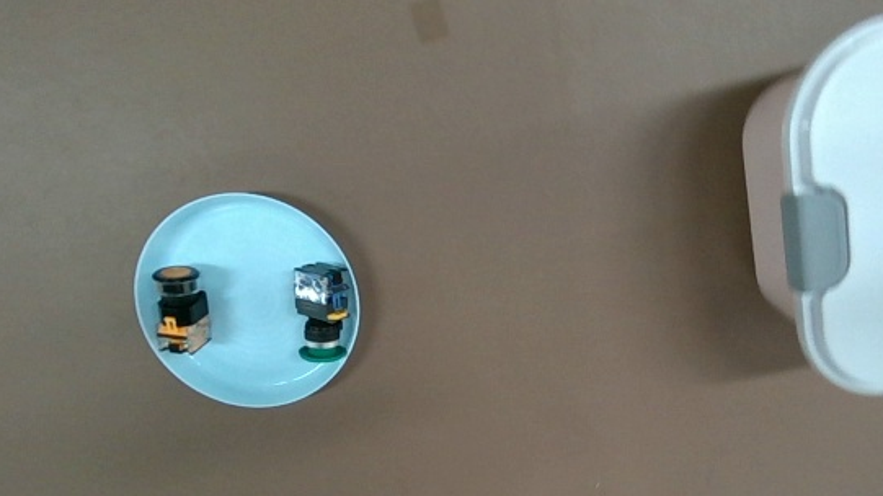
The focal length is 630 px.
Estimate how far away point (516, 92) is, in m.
0.50
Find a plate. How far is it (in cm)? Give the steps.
Pixel: (245, 240)
Edge pixels: (201, 393), (293, 209)
Apparent span = √((293 − 201)² + (393 − 209)²) = 206 px
Physical span ≈ 18.3 cm
Depth = focal length × physical span ÷ apparent span = 630 × 18.3 ÷ 206 = 56.0 cm
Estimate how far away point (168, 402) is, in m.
0.57
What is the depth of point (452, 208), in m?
0.53
